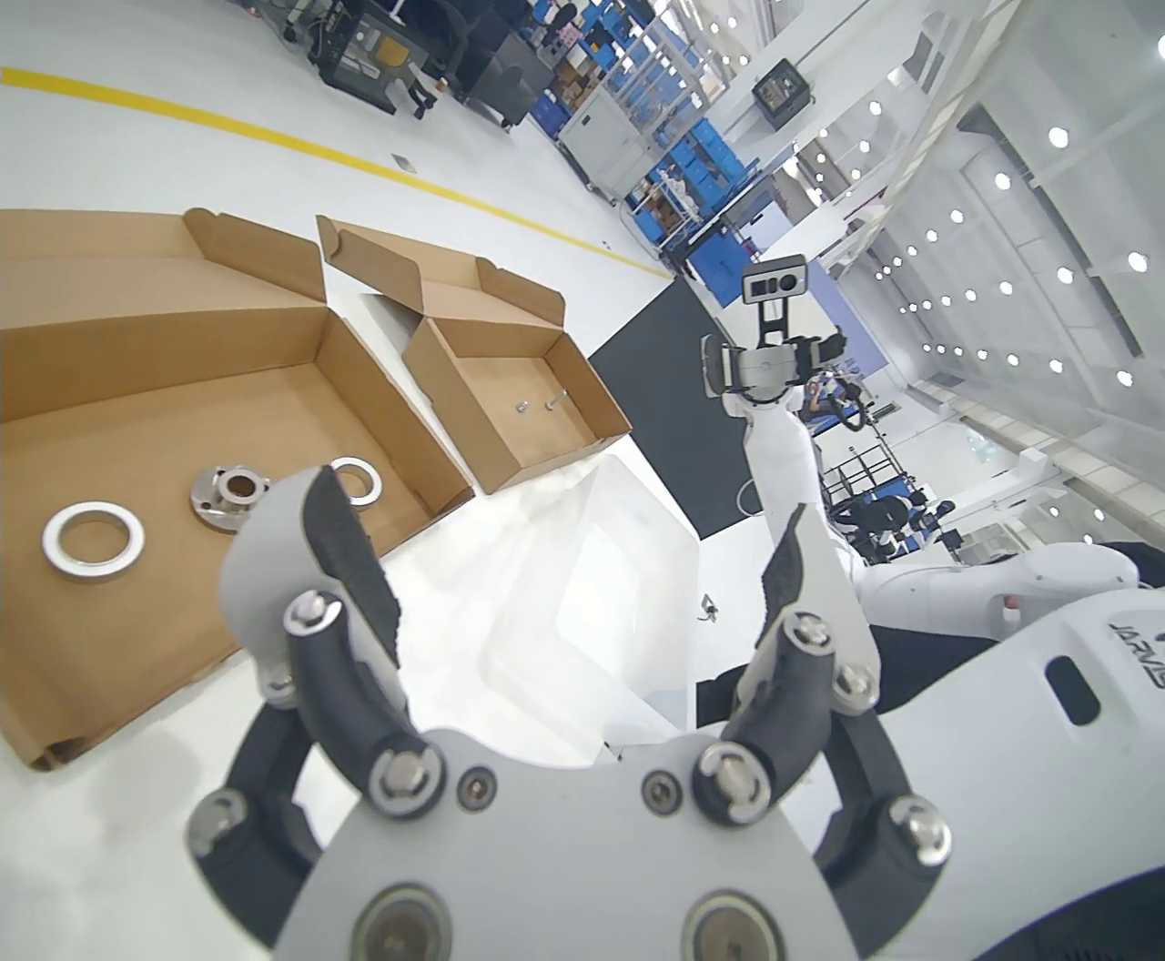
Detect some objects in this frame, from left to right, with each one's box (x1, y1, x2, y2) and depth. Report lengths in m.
small metal bolt: [187, 788, 248, 859]; 0.067 m
brown cardboard box: [318, 217, 631, 492]; 0.669 m
silver metal ring: [330, 456, 383, 510]; 0.397 m
small metal bolt: [381, 752, 428, 798]; 0.057 m
black office chair: [433, 0, 491, 102]; 2.446 m
small metal bolt: [456, 766, 497, 813]; 0.059 m
translucent plastic bin: [479, 457, 698, 756]; 0.519 m
small metal bolt: [641, 770, 683, 816]; 0.059 m
small metal bolt: [697, 742, 772, 824]; 0.058 m
small metal bolt: [888, 795, 952, 866]; 0.064 m

